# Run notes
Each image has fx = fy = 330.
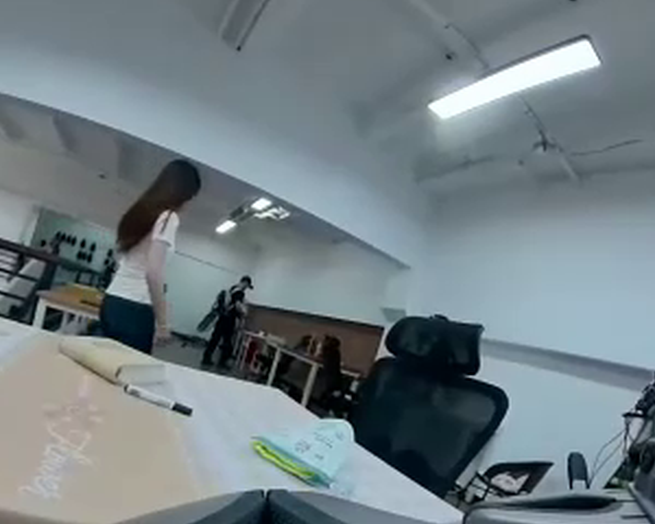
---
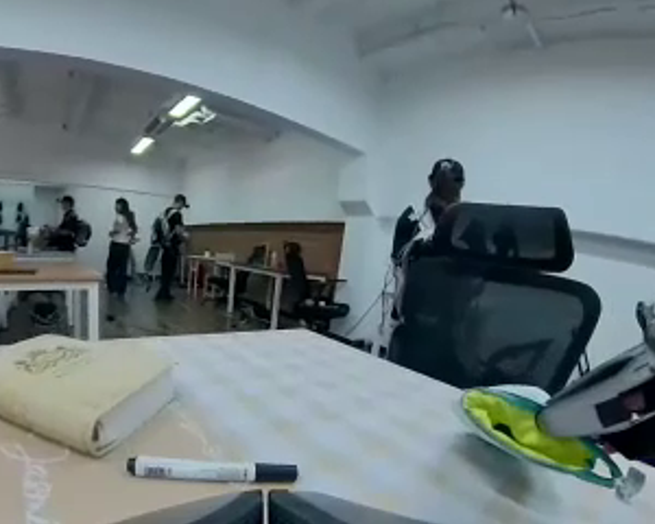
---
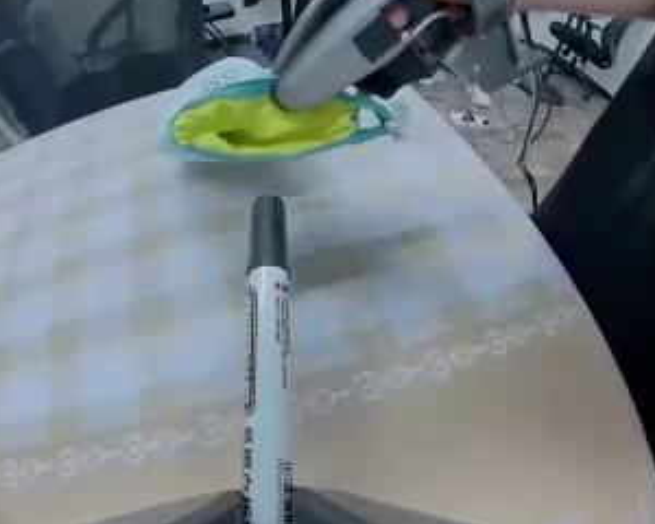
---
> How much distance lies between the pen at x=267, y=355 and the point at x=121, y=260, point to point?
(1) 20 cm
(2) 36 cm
(1) 20 cm
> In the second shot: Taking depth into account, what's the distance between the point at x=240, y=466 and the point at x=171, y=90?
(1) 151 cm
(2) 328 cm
(2) 328 cm
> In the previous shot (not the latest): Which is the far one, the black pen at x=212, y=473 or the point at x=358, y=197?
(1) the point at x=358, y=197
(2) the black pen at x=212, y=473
(1) the point at x=358, y=197
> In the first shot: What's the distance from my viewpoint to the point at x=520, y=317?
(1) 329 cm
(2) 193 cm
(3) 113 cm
(1) 329 cm
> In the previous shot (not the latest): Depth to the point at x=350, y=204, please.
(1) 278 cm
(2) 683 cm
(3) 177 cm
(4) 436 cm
(4) 436 cm
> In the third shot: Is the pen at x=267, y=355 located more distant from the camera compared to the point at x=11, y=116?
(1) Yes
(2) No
(2) No
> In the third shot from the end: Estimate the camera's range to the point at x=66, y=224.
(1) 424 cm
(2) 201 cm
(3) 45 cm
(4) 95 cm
(1) 424 cm
